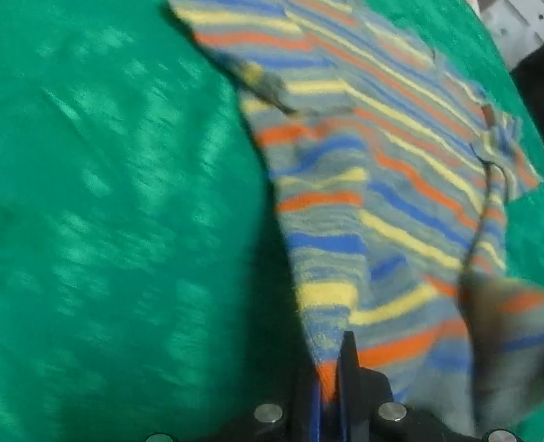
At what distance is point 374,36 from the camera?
1.218ft

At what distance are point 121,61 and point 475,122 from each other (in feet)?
1.398

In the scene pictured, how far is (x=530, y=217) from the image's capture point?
1.324 ft

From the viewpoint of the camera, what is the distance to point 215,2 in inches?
9.50

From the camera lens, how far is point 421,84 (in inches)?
14.76

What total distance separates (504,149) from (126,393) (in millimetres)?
492

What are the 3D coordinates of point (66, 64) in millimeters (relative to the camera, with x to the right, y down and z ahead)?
(-133, -100, 182)

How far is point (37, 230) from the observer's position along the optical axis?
14.5 cm

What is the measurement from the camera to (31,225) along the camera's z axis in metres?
0.144

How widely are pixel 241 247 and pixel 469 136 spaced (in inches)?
13.48

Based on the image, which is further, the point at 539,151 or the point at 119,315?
the point at 539,151

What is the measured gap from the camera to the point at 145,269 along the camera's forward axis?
0.163 meters

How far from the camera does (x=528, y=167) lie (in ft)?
1.370

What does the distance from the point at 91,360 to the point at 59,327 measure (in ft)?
0.068

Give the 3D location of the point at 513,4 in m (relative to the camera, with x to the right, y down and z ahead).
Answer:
(1.084, -1.080, 1.168)

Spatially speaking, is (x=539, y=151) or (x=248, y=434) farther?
(x=539, y=151)

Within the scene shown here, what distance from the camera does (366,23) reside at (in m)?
0.374

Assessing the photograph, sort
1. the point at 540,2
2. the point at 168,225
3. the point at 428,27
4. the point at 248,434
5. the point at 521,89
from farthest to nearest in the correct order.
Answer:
the point at 521,89
the point at 540,2
the point at 428,27
the point at 168,225
the point at 248,434

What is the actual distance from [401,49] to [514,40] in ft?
5.177

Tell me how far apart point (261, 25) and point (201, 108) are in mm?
99

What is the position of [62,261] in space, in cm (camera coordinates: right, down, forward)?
(-10.0, 1.7, 14.6)

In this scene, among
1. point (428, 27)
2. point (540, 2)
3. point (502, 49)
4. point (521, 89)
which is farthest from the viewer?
point (521, 89)

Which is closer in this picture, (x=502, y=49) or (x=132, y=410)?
(x=132, y=410)
